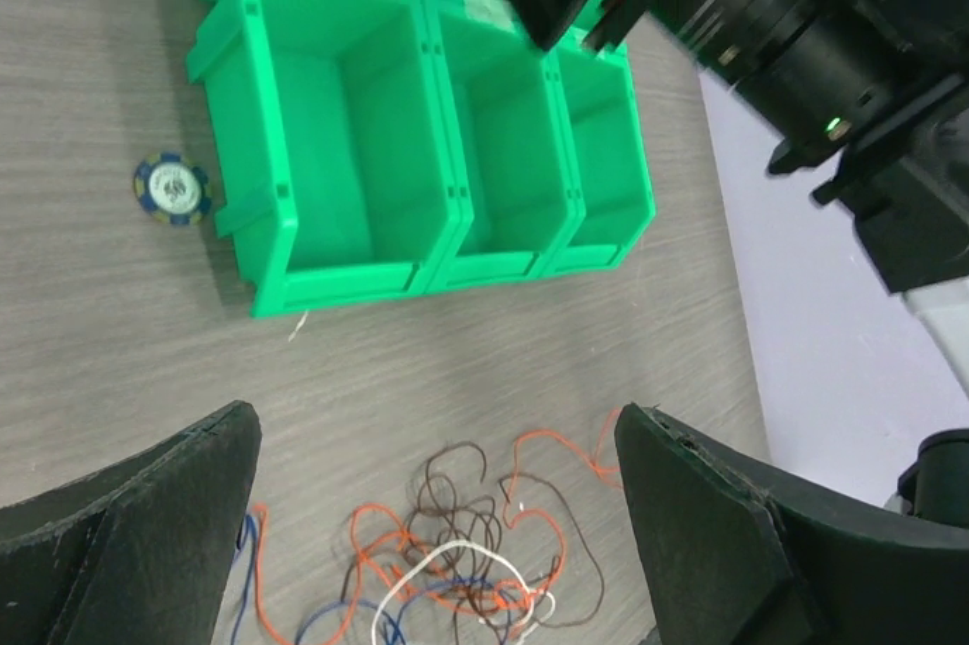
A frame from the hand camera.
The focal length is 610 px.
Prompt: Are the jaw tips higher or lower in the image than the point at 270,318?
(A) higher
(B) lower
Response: (B)

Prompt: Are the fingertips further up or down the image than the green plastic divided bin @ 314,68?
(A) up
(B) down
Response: (B)

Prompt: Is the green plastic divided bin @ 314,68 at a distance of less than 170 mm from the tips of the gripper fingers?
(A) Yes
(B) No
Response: (B)

